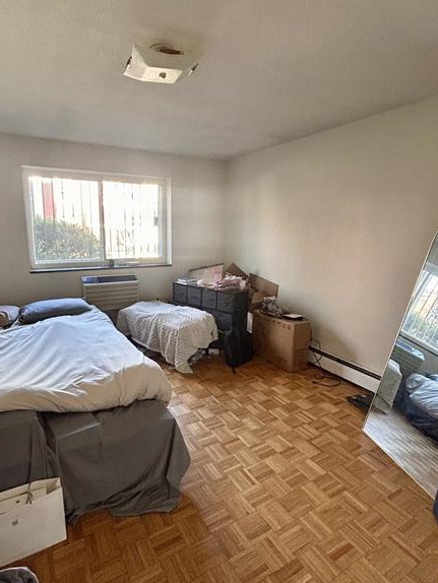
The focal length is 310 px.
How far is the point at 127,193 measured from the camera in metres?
3.90

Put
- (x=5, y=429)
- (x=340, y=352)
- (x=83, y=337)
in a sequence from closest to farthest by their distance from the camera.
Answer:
(x=5, y=429)
(x=83, y=337)
(x=340, y=352)

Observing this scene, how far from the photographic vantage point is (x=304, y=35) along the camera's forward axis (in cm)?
152

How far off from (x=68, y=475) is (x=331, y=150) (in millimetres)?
3260

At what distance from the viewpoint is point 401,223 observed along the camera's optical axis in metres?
2.61

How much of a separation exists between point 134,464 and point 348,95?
2711mm

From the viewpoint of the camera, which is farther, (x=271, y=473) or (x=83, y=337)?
(x=83, y=337)

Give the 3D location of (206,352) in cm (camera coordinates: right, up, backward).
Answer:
(-16, -69, -356)

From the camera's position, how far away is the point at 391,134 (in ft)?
8.52

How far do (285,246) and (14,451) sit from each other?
10.2 feet

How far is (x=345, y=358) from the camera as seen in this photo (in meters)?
3.12

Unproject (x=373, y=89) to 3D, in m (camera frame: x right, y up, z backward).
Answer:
(1.01, 1.34, -2.17)

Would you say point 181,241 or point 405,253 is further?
point 181,241

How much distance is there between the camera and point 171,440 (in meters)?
1.71

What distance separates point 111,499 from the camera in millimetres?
1619

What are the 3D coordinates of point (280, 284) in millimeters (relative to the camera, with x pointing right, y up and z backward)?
(702, 82, -3760)

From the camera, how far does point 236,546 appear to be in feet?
4.89

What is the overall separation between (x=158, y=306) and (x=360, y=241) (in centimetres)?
223

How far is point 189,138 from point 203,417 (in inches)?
108

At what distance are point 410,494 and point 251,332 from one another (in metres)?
2.02

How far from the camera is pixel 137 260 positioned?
4070mm

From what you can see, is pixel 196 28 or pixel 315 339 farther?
pixel 315 339

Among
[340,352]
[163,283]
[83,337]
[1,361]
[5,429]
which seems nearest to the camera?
[5,429]
